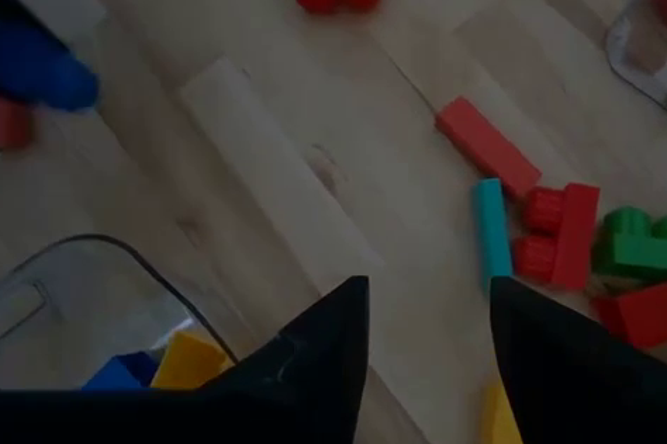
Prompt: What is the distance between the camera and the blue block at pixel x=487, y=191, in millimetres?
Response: 283 millimetres.

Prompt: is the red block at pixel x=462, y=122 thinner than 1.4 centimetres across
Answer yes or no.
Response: No.

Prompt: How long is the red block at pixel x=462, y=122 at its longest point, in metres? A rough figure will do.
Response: 0.08 metres.

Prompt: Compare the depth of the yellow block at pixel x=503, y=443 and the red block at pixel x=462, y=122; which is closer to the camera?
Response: The yellow block.

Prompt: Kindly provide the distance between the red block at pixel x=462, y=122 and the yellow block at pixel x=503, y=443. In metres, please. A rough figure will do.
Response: 0.19 metres.

